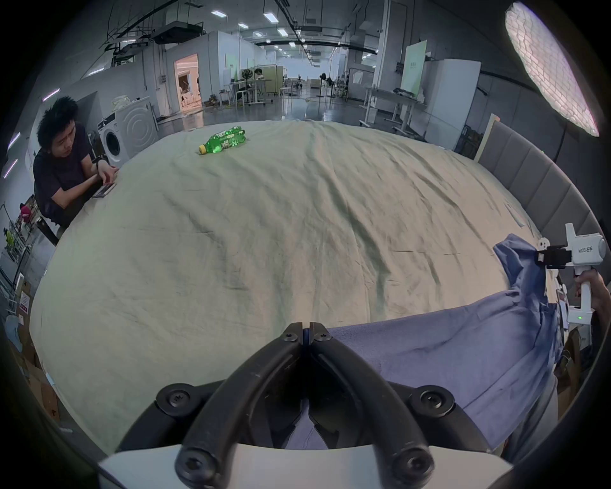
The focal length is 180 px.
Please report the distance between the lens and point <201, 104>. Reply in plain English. Approximately 441.4 centimetres.
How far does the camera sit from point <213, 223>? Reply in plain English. It's about 26.6 centimetres away.
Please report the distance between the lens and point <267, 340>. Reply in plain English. Depth: 16.6 centimetres.
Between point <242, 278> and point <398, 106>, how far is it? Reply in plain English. Close to 516.8 centimetres.
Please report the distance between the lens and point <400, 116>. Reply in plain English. 349.4 centimetres from the camera.
